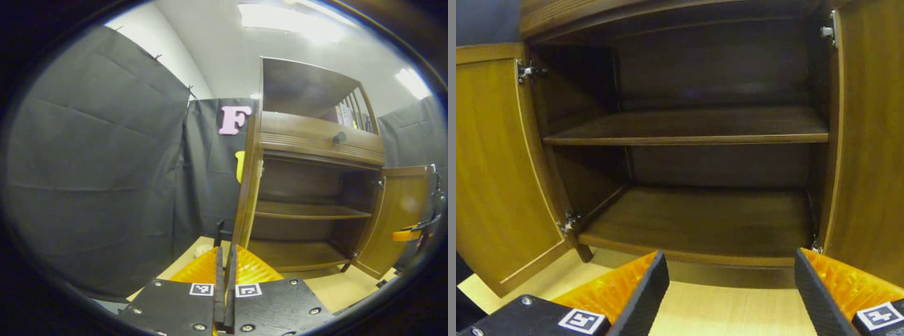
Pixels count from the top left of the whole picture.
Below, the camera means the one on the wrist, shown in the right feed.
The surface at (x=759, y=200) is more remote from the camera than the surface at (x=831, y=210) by 0.296 m.
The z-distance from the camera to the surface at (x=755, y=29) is 0.526 m.
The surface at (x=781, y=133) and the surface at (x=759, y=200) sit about 0.338 m from each other.
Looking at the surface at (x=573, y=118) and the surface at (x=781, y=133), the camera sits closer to the surface at (x=781, y=133).
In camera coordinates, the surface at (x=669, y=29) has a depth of 0.585 m.
